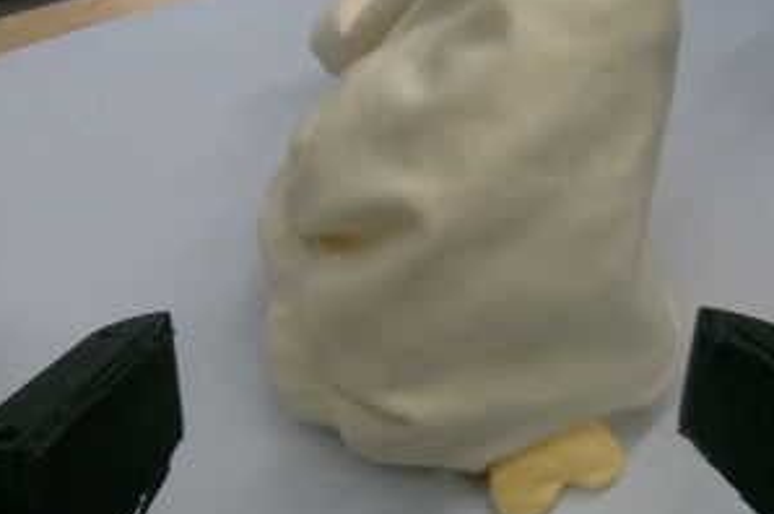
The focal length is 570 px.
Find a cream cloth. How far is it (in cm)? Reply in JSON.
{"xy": [474, 318], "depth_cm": 13.9}
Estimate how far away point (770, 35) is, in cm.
37.7
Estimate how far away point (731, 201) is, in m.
0.272
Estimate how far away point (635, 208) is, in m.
0.134
